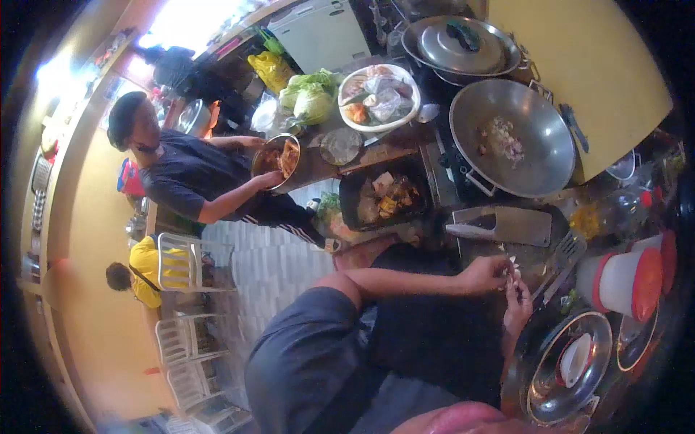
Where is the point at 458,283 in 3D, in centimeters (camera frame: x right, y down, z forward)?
(19.3, 11.8, 36.3)

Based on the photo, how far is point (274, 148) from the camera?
0.927 meters

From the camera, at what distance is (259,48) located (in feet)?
5.323

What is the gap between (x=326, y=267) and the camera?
1533 mm

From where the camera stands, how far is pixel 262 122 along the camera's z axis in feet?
2.880

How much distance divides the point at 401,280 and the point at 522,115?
0.636 meters

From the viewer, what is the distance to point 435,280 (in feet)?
1.239

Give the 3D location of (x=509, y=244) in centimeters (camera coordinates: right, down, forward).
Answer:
(36.8, 5.8, 42.8)

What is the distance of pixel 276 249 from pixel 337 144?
1.123 m

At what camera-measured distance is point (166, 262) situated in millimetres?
1111

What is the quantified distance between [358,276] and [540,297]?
0.450m

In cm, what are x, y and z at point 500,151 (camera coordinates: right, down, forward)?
(45.0, -20.6, 54.7)

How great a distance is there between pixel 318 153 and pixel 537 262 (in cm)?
85.3

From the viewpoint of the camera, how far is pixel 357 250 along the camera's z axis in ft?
5.026

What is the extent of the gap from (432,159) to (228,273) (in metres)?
1.958

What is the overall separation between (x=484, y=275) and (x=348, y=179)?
93.4cm

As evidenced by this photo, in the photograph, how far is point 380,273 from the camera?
1.328ft

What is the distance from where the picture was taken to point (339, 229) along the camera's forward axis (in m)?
1.437
